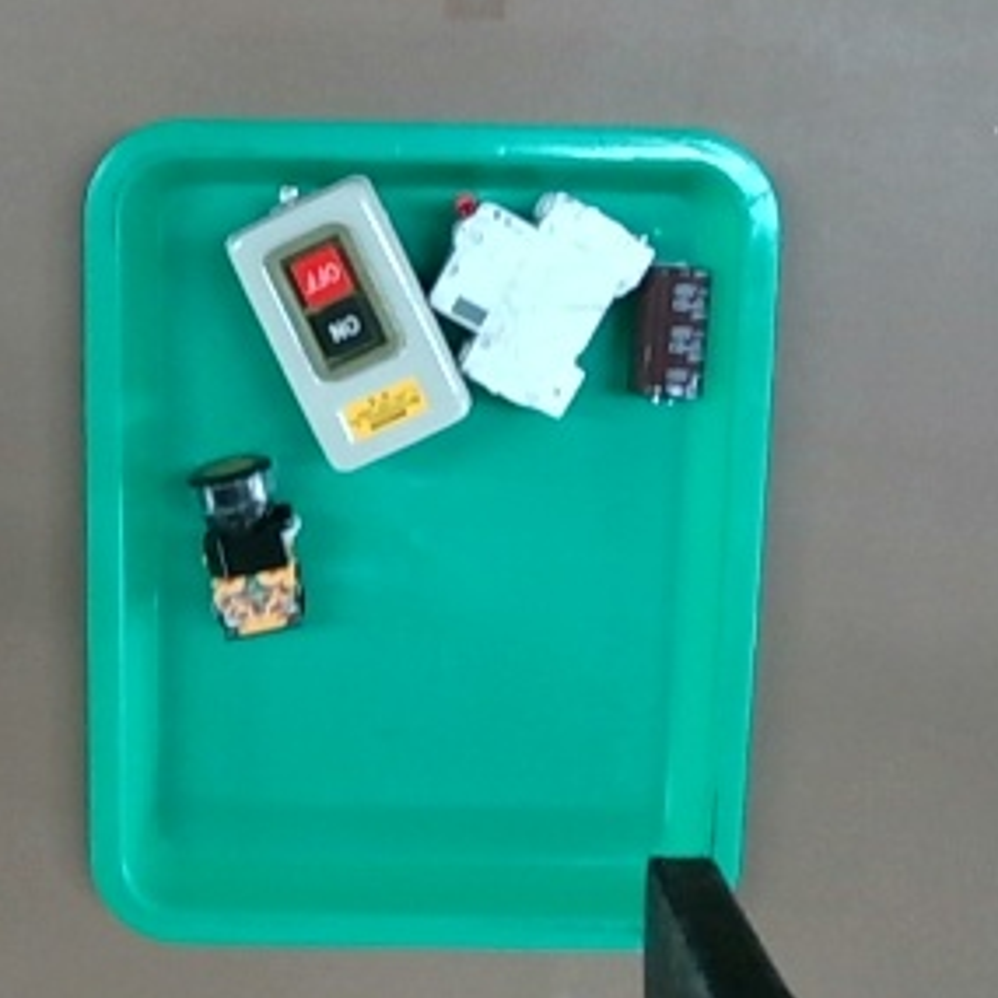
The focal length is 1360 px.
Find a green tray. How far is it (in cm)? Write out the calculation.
Pixel: (502, 712)
Endpoints: (421, 942), (432, 126)
Size in pixels = √((432 - 421)² + (942 - 126)²) = 816 px
Actual size ≈ 32.9 cm
Distance = focal length · actual size / size in pixels = 1360 · 32.9 / 816 = 54.8 cm
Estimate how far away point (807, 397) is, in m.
0.549
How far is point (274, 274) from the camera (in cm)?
49.0
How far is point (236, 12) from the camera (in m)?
0.526
